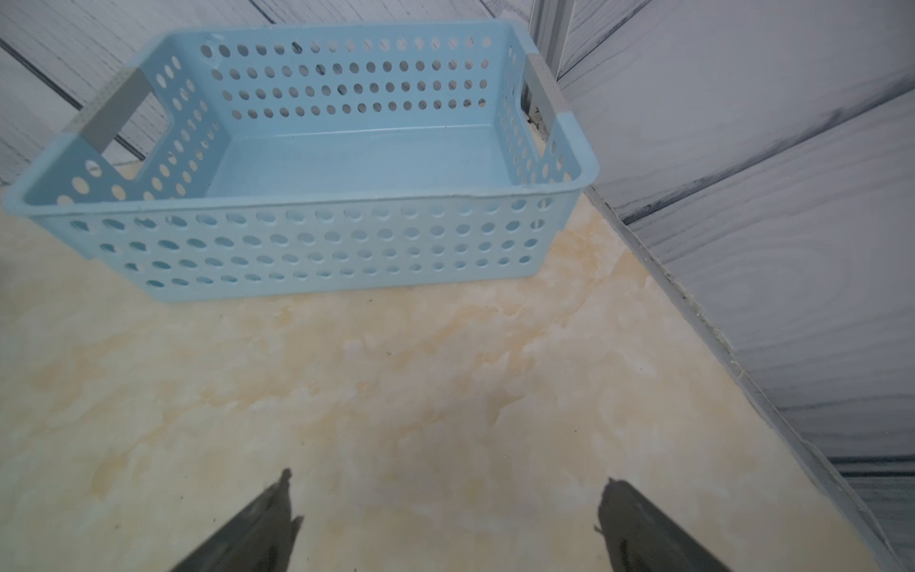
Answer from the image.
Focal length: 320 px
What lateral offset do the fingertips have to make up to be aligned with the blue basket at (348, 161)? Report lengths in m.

0.095 m to the left

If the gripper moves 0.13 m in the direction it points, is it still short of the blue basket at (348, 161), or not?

yep

